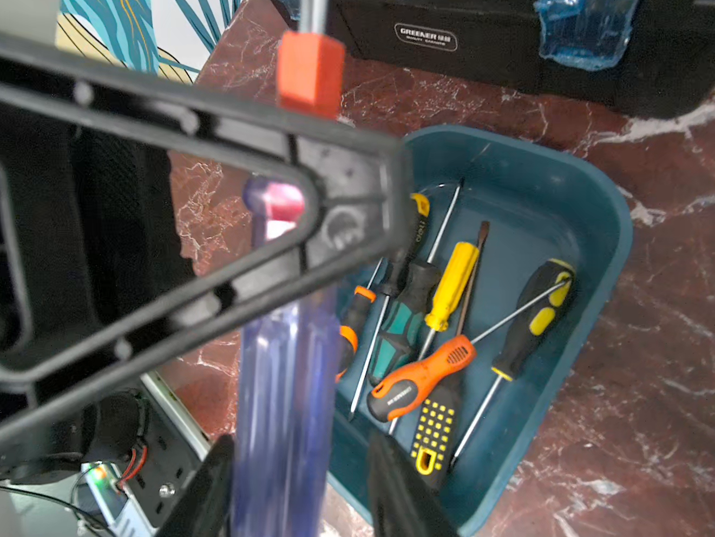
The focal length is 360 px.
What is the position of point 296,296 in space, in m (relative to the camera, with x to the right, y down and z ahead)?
(-0.011, 0.004, 0.062)

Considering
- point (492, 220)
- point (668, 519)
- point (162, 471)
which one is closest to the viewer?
point (668, 519)

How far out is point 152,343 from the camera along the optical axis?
60mm

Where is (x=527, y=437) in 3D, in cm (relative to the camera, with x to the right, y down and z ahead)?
(8.8, 8.3, 21.8)

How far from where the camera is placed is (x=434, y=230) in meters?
0.329

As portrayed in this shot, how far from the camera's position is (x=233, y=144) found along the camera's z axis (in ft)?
0.193

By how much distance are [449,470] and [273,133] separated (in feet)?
0.893

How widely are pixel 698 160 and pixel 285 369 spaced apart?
0.338 metres

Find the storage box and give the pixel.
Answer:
(598, 262)

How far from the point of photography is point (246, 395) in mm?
73

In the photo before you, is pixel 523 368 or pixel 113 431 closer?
pixel 523 368

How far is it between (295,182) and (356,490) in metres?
0.238

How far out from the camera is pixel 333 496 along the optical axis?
305mm

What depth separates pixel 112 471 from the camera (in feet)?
1.213

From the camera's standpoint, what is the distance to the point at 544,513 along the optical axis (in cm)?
26.3

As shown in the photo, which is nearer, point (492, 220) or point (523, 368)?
point (523, 368)

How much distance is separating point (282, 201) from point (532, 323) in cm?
24.6

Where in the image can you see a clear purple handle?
(284, 375)

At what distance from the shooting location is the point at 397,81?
39.0 cm
